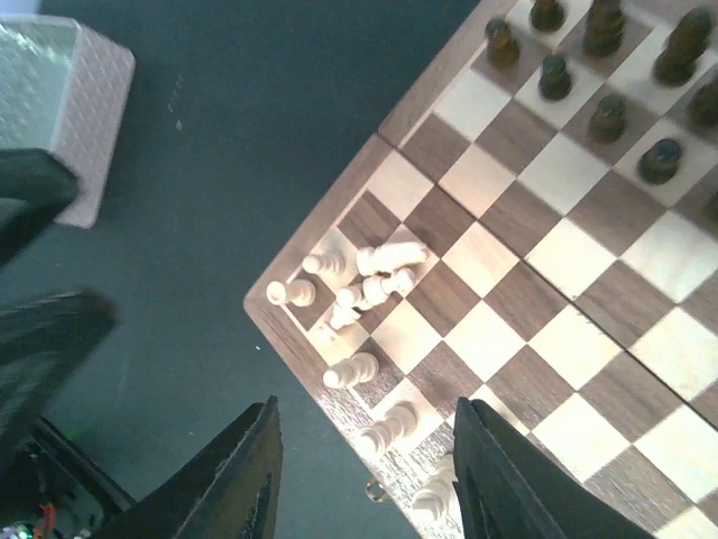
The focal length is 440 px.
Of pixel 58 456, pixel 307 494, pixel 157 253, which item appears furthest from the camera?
pixel 58 456

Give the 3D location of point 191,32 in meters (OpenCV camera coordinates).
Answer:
(-0.140, -0.204, 0.373)

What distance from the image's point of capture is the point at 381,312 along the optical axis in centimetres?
25.2

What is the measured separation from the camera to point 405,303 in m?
0.245

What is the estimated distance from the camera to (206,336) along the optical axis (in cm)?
34.1

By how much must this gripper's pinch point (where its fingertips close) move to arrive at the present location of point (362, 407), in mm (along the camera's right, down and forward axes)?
(2, 45, 158)

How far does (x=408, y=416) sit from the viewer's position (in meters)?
0.237

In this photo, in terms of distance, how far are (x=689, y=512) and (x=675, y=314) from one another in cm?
8.3

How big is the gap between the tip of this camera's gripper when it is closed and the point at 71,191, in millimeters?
98

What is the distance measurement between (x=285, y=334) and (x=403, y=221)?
10.4 cm

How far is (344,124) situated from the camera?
299mm

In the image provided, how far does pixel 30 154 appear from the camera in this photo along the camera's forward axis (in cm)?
10.5

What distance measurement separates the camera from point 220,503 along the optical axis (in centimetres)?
6.0

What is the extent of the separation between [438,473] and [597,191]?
0.512ft

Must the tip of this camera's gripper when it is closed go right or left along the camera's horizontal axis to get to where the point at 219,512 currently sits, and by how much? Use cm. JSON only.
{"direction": "left", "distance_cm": 2.1}

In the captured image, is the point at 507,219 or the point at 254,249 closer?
the point at 507,219

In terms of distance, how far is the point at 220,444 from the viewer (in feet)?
0.233

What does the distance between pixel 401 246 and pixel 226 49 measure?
242 mm

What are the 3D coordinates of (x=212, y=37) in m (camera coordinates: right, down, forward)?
(-0.118, -0.193, 0.361)

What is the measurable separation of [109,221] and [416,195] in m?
0.307

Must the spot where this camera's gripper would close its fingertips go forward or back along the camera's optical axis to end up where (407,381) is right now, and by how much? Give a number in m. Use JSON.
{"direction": "forward", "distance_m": 0.147}

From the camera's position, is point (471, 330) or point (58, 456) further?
point (58, 456)

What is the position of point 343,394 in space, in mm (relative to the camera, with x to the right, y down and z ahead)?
(-6, 73, 260)

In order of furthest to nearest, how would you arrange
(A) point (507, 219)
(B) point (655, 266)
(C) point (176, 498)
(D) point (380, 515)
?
(D) point (380, 515) > (A) point (507, 219) > (B) point (655, 266) > (C) point (176, 498)

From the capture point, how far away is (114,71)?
1.274 feet

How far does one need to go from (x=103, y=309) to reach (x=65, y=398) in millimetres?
405

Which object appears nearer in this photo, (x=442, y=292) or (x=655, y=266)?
(x=655, y=266)
